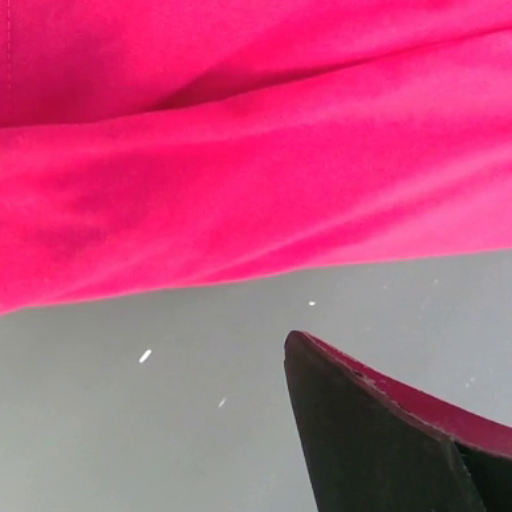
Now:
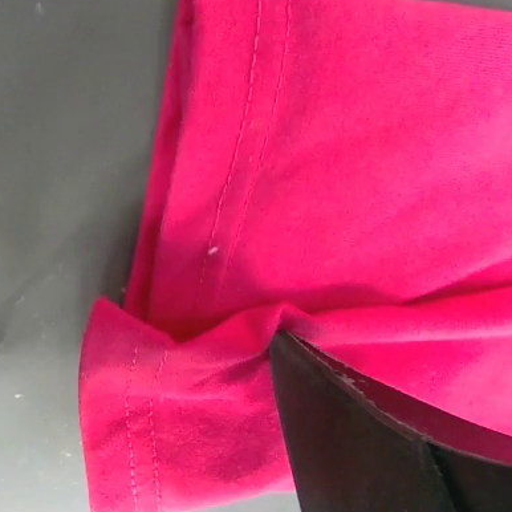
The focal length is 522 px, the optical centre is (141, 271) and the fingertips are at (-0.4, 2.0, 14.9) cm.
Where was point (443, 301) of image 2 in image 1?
[203, 106]
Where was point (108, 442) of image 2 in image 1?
out of view
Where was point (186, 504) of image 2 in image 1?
[7, 299]
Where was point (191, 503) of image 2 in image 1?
[14, 300]
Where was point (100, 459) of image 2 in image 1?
out of view
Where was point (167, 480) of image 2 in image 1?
out of view
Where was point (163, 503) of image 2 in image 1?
out of view
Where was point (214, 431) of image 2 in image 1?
[28, 235]
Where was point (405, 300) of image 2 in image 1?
[164, 96]
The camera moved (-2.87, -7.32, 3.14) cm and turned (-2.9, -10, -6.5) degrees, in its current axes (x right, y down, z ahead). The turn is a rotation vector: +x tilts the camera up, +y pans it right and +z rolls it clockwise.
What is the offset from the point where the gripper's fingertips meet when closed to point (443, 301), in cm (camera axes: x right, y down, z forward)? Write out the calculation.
In image 1: (203, 106)
Lens distortion: small
With the camera's turn undone = (203, 106) rotated by (2.9, 10, 6.5) degrees = (321, 83)
Parallax in y = 83 - 301 = -218 px
Pixels from centre = 83 - 271 = -188 px
Depth = (focal length * move down - pixels from centre * move ahead) / parallax = (522 * (-7.32) - (-188) * 3.14) / (-218) = (-3821.04 - (-590.32)) / (-218) = -3230.72 / (-218) = 14.8 cm
Right of the camera = (x - centre x) * depth / focal length = (443 - 141) * 14.8 / 522 = 8.6 cm
Down from the camera = (y - centre y) * depth / focal length = (301 - 271) * 14.8 / 522 = 0.9 cm
Offset = (right, down, depth) - fingertips = (8.6, 0.9, 14.8) - (-0.4, 2.0, 14.9) = (9.0, -1.1, -0.1) cm
Would closing now pinch that exact spot? no
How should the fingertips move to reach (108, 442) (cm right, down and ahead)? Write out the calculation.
In image 1: out of view, so can't triangulate
Depth by eye: about 14.8 cm
Right of the camera = (x - centre x) * depth / focal length = (108 - 141) * 14.8 / 522 = -0.9 cm
Down from the camera = (y - centre y) * depth / focal length = (442 - 271) * 14.8 / 522 = 4.8 cm
Offset = (right, down, depth) - fingertips = (-0.9, 4.8, 14.8) - (-0.4, 2.0, 14.9) = (-0.5, 2.8, -0.1) cm
Would closing now pinch that exact spot? maybe
